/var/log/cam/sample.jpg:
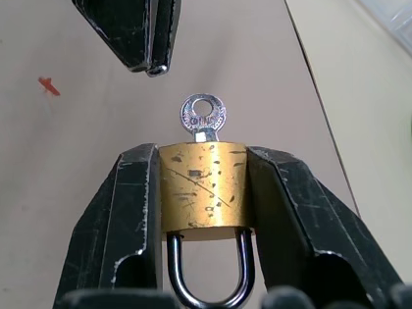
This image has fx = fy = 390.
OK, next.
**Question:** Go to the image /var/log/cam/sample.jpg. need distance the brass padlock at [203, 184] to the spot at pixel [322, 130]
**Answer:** approx. 242 mm

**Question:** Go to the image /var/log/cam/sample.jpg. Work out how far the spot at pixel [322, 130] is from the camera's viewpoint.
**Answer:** approx. 312 mm

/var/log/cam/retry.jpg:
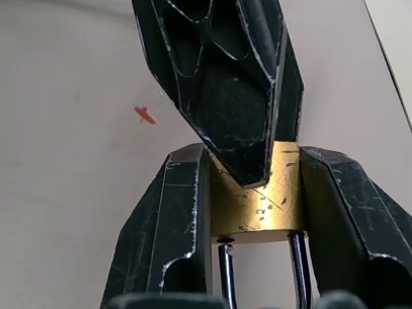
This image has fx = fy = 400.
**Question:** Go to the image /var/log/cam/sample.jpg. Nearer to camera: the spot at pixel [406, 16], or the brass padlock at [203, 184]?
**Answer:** the brass padlock at [203, 184]

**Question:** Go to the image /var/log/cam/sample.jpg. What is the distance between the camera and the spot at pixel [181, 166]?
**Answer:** approx. 93 mm

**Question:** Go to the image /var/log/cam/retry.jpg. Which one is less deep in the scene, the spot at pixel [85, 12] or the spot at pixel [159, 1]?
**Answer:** the spot at pixel [159, 1]

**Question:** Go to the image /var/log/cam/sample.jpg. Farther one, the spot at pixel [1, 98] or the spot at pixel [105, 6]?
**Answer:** the spot at pixel [1, 98]

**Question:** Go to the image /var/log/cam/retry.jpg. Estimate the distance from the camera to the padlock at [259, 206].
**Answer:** approx. 91 mm

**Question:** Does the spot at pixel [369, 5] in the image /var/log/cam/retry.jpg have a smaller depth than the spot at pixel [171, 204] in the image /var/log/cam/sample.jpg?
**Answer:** nope

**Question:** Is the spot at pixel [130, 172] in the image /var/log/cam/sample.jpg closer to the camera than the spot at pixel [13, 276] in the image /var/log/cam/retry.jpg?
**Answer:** yep

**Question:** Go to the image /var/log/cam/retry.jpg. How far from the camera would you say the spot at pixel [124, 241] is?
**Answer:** approx. 70 mm

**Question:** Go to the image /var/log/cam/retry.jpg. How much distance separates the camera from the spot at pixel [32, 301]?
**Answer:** approx. 194 mm

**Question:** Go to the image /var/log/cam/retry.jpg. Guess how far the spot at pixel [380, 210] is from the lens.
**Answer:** approx. 69 mm

